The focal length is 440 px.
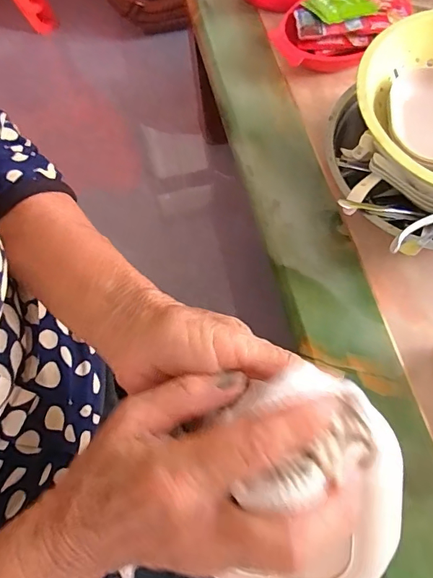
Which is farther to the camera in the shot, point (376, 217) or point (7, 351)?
point (376, 217)

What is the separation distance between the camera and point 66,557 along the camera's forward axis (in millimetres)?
211

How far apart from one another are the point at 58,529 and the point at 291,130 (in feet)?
1.746

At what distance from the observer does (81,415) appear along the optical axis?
0.314 m

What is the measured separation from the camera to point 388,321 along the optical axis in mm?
479

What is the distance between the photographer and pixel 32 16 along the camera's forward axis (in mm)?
1347

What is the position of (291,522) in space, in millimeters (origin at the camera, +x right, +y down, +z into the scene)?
(30, 89, 175)

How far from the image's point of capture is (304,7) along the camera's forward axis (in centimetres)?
60.0

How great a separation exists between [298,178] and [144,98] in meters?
1.184

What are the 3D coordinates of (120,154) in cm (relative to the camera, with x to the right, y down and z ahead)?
(-35.6, -51.3, 167.1)

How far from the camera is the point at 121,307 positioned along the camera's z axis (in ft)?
0.817

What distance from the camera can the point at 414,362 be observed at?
45.9cm

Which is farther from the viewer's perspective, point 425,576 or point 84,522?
point 425,576

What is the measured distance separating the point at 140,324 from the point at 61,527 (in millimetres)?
96

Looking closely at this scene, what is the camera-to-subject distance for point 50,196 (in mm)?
285

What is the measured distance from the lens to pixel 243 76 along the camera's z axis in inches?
25.57

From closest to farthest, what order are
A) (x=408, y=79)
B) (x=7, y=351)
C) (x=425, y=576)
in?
(x=7, y=351) < (x=425, y=576) < (x=408, y=79)

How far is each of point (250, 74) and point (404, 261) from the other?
0.370m

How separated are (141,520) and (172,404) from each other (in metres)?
0.048

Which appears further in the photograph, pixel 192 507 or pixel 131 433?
pixel 131 433

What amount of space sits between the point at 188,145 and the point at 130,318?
147.5 centimetres

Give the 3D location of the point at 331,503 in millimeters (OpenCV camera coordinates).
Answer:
(47, 86, 181)

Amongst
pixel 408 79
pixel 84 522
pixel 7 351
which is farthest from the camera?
pixel 408 79
